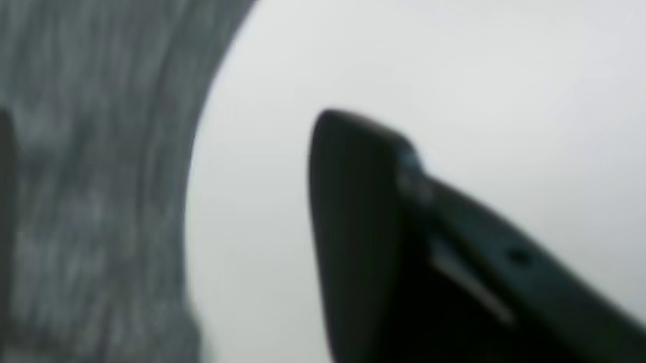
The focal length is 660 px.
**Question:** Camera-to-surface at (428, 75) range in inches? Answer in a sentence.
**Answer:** The distance between the lens and the surface at (428, 75) is 10.3 inches.

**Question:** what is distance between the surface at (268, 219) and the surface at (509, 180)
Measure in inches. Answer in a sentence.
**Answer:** The distance from the surface at (268, 219) to the surface at (509, 180) is 3.9 inches.

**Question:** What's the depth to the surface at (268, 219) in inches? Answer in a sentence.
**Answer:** Seen from the camera, the surface at (268, 219) lies at a depth of 8.7 inches.

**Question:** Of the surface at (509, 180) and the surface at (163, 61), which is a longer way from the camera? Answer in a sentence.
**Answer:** As for the surface at (509, 180) and the surface at (163, 61), the farther away is the surface at (509, 180).

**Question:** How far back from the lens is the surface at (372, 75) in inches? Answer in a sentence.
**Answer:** In camera coordinates, the surface at (372, 75) has a depth of 9.8 inches.

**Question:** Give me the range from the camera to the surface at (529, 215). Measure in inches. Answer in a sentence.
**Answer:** The surface at (529, 215) appears at a camera distance of 10.7 inches.

